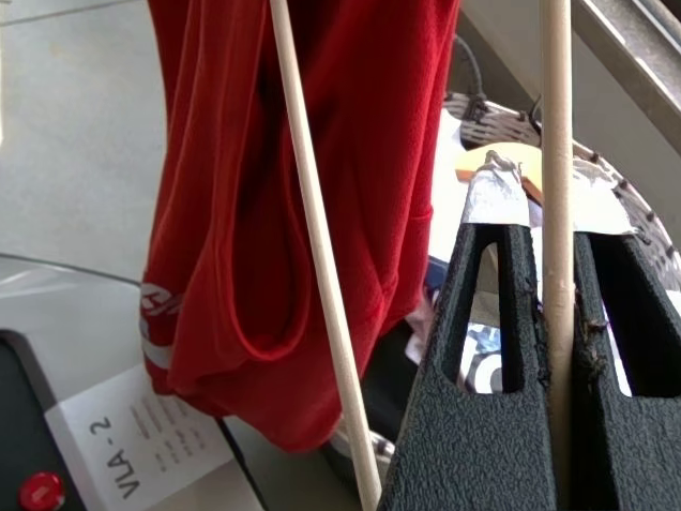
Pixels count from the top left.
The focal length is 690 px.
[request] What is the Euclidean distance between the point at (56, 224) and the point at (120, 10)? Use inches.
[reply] 15.1 in
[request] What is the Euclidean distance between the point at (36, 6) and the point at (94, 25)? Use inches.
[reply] 3.3 in
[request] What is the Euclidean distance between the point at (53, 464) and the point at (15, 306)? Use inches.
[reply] 5.1 in
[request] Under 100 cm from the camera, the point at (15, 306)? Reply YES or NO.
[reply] YES
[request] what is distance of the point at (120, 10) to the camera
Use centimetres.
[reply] 110.2 cm
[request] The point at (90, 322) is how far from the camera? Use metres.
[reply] 0.599 m
